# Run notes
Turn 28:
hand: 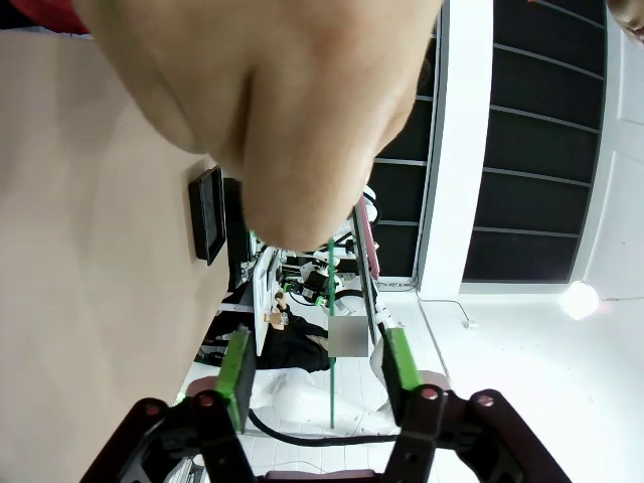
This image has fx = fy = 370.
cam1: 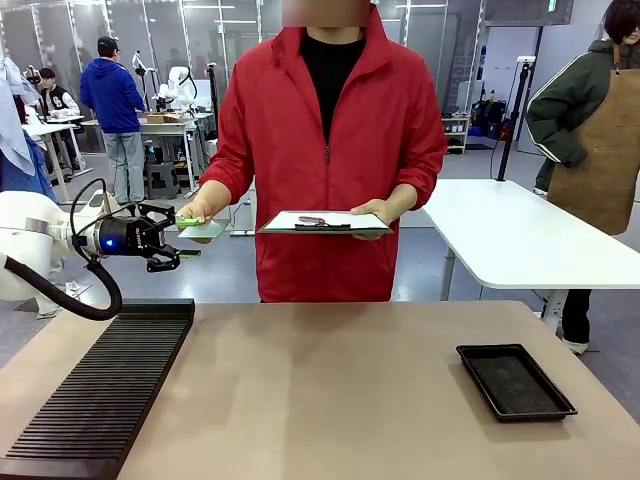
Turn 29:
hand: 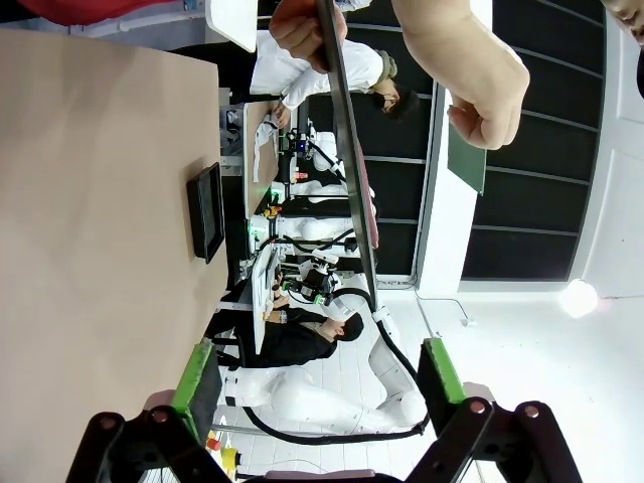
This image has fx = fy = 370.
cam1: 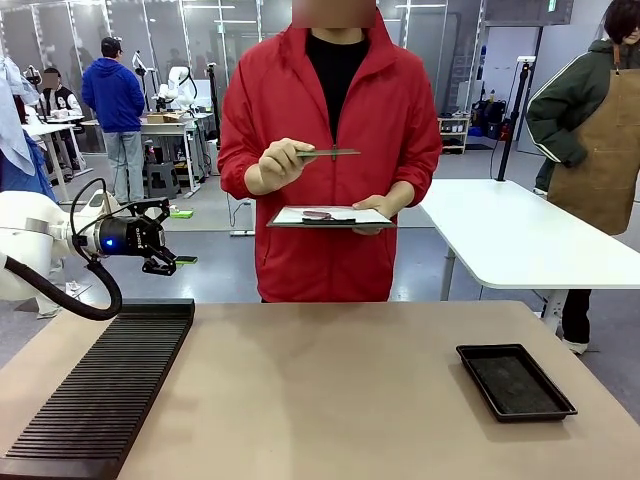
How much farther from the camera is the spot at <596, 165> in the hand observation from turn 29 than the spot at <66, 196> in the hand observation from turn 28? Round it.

4.2 metres

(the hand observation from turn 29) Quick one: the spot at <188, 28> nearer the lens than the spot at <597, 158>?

yep

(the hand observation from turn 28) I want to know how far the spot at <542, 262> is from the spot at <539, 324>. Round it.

approximately 1.2 metres

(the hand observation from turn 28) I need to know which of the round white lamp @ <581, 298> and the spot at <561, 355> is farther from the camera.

the spot at <561, 355>

